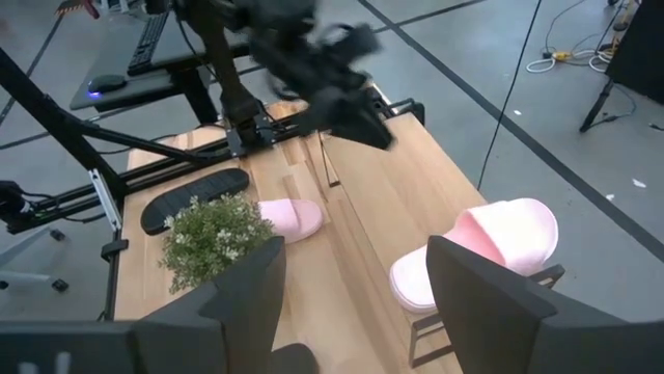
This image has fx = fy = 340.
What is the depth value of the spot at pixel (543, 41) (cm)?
256 cm.
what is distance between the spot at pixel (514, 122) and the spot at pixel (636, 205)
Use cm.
75 cm.
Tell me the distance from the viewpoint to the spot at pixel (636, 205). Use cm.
156 cm.
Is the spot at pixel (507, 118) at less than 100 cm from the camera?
No.
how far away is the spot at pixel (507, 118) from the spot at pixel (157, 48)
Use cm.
195 cm.
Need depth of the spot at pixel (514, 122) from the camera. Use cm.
205 cm.
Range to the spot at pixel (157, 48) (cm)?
112 cm.
